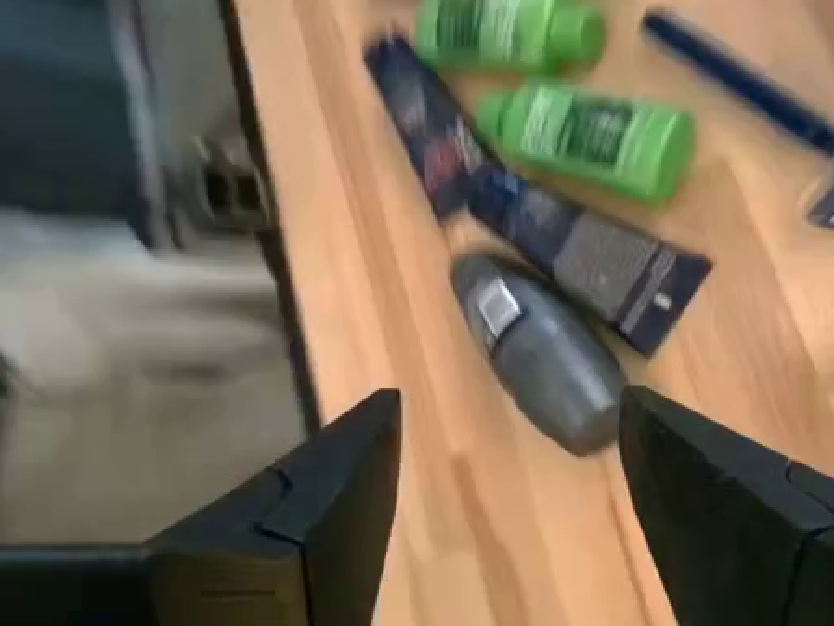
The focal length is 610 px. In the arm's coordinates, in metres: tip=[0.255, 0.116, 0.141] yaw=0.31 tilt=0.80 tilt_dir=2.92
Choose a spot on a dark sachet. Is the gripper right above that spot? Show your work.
Dark sachet: pixel (589, 266)
Going straight down, the gripper lands at: (766, 375)
Offset right in the image ≈ -0.062 m
Offset up in the image ≈ 0.042 m
Image right, in the arm's axes = (cos(yaw), sin(yaw)) = (cos(0.31), sin(0.31)) = (0.952, 0.305)
Image up, in the arm's axes = (-sin(yaw), cos(yaw)) = (-0.305, 0.952)
Move = offset right * image right + offset up * image up = -0.062 * (0.952, 0.305) + 0.042 * (-0.305, 0.952) = (-0.072, 0.021) m
Goal = tip + move = (0.255, 0.116) + (-0.072, 0.021) = (0.183, 0.137) m
Length of the move = sqrt((-0.072)^2 + 0.021^2) = 0.075 m
Lined up (within 0.02 m)? 0.075 >= 0.02, so no
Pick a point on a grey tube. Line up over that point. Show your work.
Grey tube: pixel (545, 366)
Going straight down, the gripper lands at: (766, 375)
Offset right in the image ≈ -0.069 m
Offset up in the image ≈ 0.002 m
Image right, in the arm's axes = (cos(yaw), sin(yaw)) = (cos(0.31), sin(0.31)) = (0.952, 0.305)
Image up, in the arm's axes = (-sin(yaw), cos(yaw)) = (-0.305, 0.952)
Move = offset right * image right + offset up * image up = -0.069 * (0.952, 0.305) + 0.002 * (-0.305, 0.952) = (-0.066, -0.019) m
Goal = tip + move = (0.255, 0.116) + (-0.066, -0.019) = (0.189, 0.097) m
Length of the move = sqrt((-0.066)^2 + (-0.019)^2) = 0.069 m
Lined up before the move (within 0.02 m)? 0.069 >= 0.02, so no
